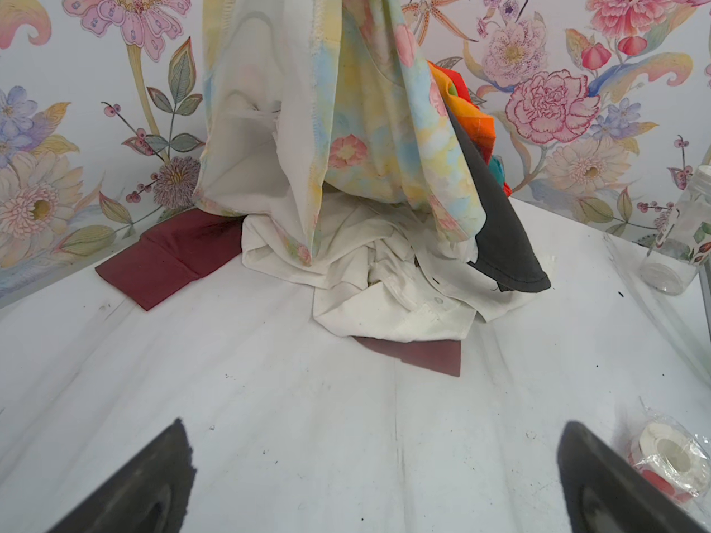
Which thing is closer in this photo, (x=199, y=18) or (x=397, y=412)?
(x=397, y=412)

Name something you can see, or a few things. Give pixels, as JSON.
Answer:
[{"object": "cloth", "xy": [367, 80]}]

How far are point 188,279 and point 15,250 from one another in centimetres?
19.6

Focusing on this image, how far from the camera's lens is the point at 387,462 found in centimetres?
34.5

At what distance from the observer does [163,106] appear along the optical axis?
52.8 cm

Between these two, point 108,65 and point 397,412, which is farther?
point 108,65

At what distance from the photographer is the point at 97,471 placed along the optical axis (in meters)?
0.328

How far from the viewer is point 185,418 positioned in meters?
0.362

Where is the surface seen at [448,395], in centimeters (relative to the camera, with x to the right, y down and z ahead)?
(9.7, 12.3, 39.5)

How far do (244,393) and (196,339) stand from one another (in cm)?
8.7

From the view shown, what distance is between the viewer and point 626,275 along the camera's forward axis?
1.852ft

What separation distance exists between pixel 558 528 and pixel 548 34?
2.256 ft

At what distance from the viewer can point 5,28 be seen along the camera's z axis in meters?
0.371

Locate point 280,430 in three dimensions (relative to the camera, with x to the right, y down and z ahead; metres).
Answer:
(-0.067, 0.137, 0.360)

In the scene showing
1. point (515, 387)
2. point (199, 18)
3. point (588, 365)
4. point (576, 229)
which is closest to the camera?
point (515, 387)

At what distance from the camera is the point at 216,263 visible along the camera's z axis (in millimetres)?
509

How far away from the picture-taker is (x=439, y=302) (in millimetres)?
461

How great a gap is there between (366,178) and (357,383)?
0.212 meters
